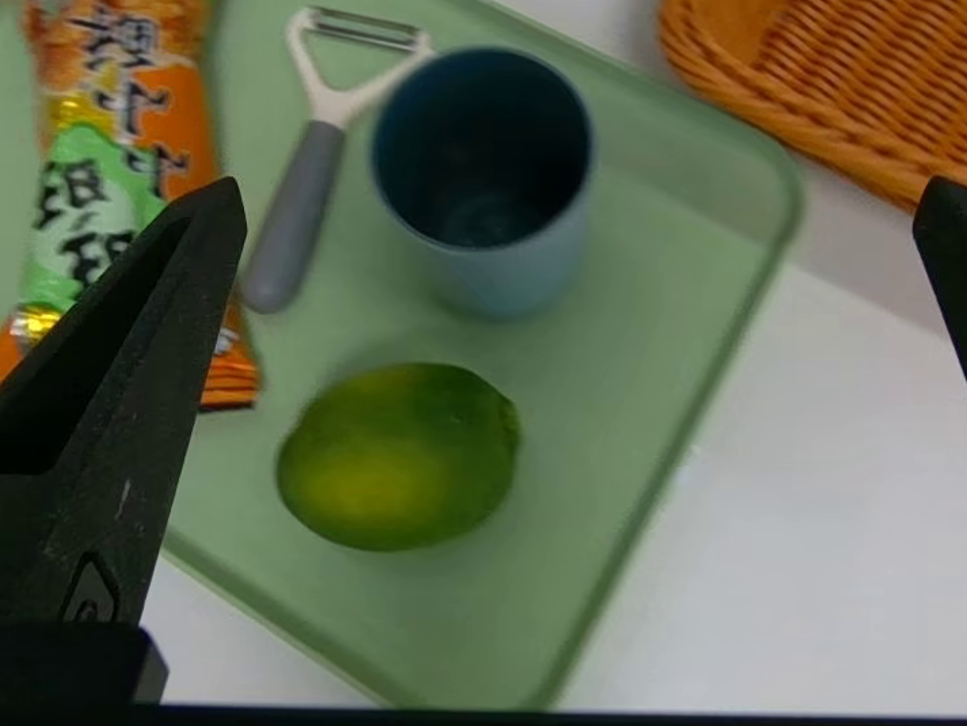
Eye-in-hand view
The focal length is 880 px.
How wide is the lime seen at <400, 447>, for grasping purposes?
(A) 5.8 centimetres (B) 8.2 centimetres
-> B
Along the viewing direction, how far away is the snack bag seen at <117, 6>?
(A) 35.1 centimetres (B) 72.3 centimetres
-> A
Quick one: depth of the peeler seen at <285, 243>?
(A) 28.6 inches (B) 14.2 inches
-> B
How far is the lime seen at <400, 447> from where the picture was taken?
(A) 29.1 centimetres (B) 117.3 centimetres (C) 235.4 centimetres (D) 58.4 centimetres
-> A
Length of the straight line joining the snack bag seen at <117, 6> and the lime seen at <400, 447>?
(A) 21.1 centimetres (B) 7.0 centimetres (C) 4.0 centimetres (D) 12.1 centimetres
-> A
